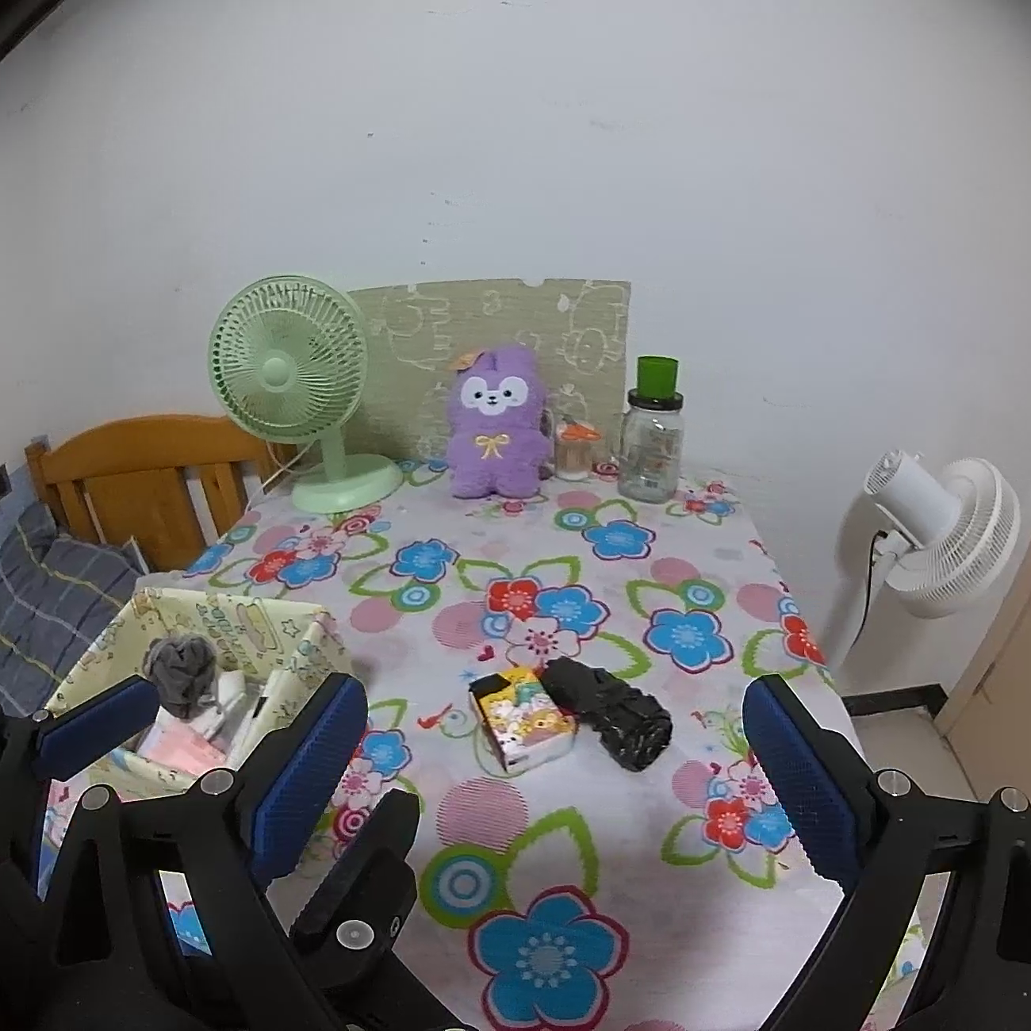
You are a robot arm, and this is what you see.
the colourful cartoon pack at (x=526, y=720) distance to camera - 31.4 centimetres
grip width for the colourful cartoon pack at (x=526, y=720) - 5.2 centimetres
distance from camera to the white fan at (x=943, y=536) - 58.3 centimetres
